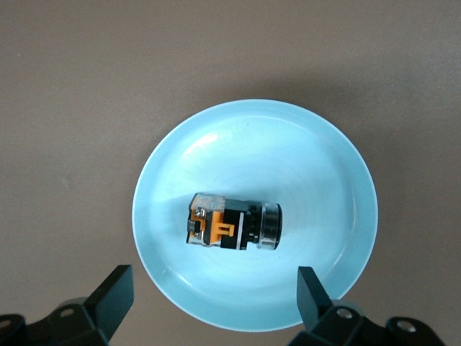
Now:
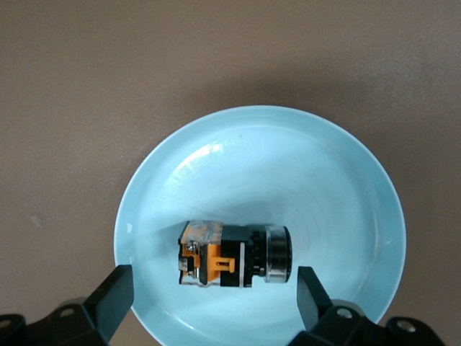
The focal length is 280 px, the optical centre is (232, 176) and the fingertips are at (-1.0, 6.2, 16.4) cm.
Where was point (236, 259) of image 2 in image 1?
[235, 225]
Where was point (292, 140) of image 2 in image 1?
[291, 132]
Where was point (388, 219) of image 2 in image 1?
[365, 208]
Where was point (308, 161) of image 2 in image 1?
[303, 151]
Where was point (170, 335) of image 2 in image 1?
[173, 290]
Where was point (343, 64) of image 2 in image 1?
[340, 71]
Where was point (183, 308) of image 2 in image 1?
[187, 266]
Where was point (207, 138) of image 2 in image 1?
[219, 124]
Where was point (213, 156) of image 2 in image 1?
[223, 139]
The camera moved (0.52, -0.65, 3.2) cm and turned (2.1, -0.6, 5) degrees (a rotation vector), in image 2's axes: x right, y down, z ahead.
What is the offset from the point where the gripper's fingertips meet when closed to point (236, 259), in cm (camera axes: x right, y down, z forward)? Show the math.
Same point in image 1: (235, 225)
Lens distortion: small
Without the rotation = (235, 225) rotated by (-2.1, 0.6, -5) degrees = (243, 235)
Parallax in y = 235 - 259 = -24 px
Pixels from centre = 235 - 176 = 59 px
Depth = (focal length * move down - pixels from centre * move ahead) / parallax = (280 * (-0.65) - 59 * 3.2) / (-24) = (-182 - 188.8) / (-24) = -370.8 / (-24) = 15.5 cm
Right of the camera = (x - centre x) * depth / focal length = (236 - 232) * 15.5 / 280 = 0.2 cm
Down from the camera = (y - centre y) * depth / focal length = (259 - 176) * 15.5 / 280 = 4.6 cm
From the fingertips = (right, down, depth) - fingertips = (0.2, 4.6, 15.5) - (-1.0, 6.2, 16.4) = (1.2, -1.6, -0.9) cm
Between the fingers? maybe
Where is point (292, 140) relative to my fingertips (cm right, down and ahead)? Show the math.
Same point in image 1: (291, 132)
Lens distortion: small
Without the rotation = (291, 132) rotated by (-2.1, 0.6, -5) degrees = (290, 137)
Parallax in y = 137 - 140 = -3 px, too small to triangulate
Depth by eye ~ 17.0 cm
Right of the camera = (x - centre x) * depth / focal length = (292 - 232) * 17.0 / 280 = 3.6 cm
Down from the camera = (y - centre y) * depth / focal length = (140 - 176) * 17.0 / 280 = -2.2 cm
From the fingertips = (right, down, depth) - fingertips = (3.6, -2.2, 17.0) - (-1.0, 6.2, 16.4) = (4.6, -8.4, 0.6) cm
Between the fingers? no
